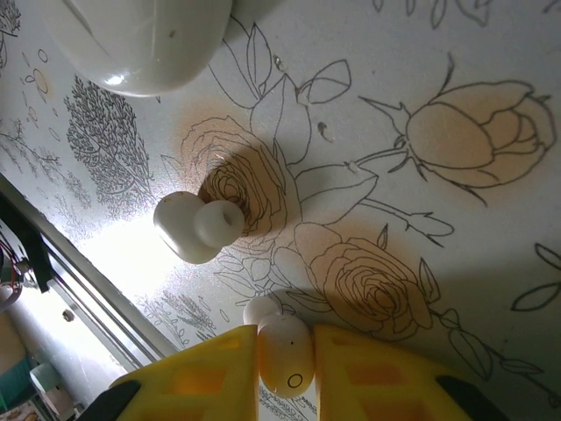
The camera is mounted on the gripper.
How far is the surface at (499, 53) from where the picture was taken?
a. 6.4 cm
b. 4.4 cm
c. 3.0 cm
b.

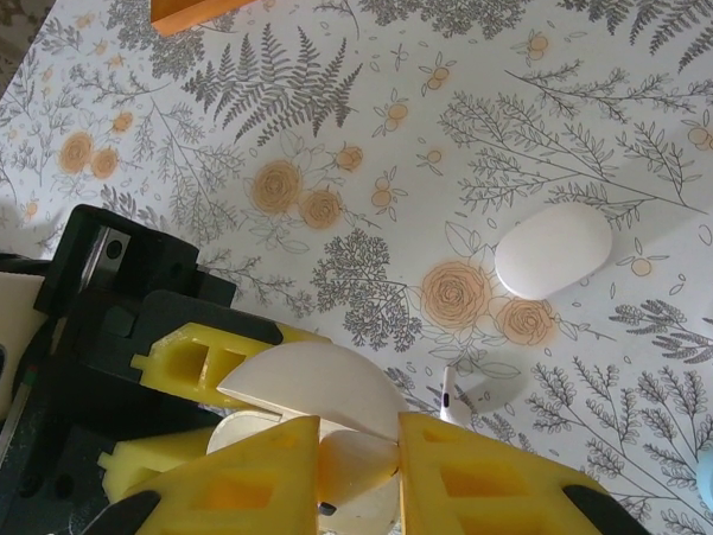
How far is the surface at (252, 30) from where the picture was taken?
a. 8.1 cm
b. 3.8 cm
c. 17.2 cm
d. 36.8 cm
d.

